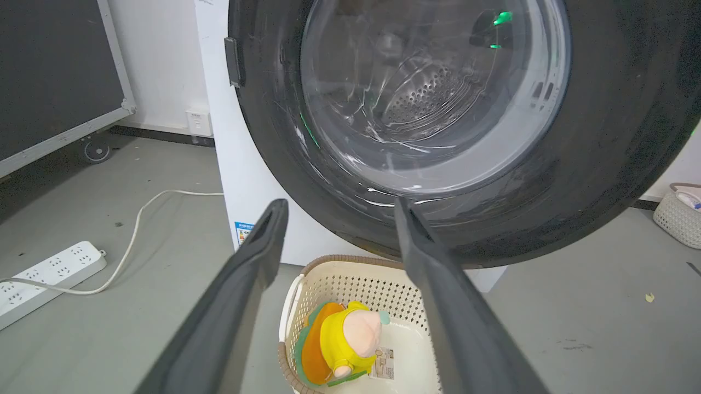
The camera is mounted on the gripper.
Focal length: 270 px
[request] Let me check the distance from the spot at (269, 64) to the spot at (441, 132). I need it in centimetres. Round it.
[reply] Around 29 centimeters.
[request] Please report the distance between the lens and the spot at (536, 311). I need it in centimetres. Round it.
[reply] About 63 centimeters.
[request] please estimate depth for the spot at (594, 331)
I need it in centimetres. Round it.
[reply] Close to 59 centimeters.
[request] Assess if the spot at (441, 132) is at a larger distance from the camera than the spot at (269, 64). Reply YES or NO.
[reply] YES
[request] Find the distance between the spot at (401, 308) and the camera. I need it in centimetres. Round it.
[reply] Looks like 55 centimeters.
